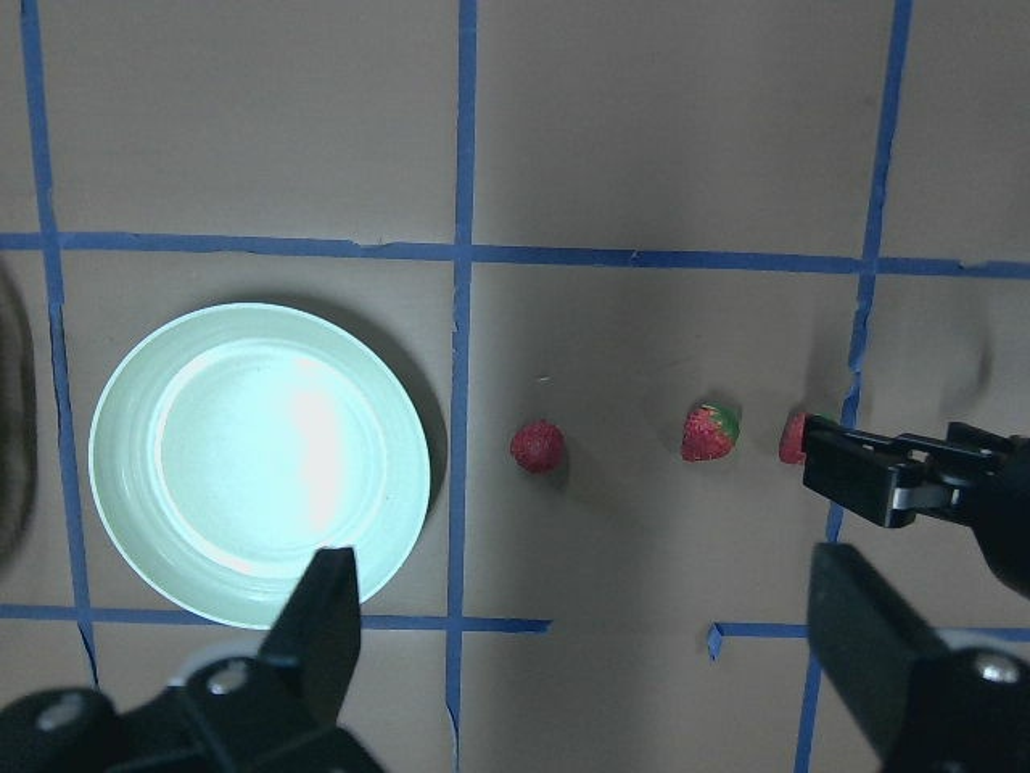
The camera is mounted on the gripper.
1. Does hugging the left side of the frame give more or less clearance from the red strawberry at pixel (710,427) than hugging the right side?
more
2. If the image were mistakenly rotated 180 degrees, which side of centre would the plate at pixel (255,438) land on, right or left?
right
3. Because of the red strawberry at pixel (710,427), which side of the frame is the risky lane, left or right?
right
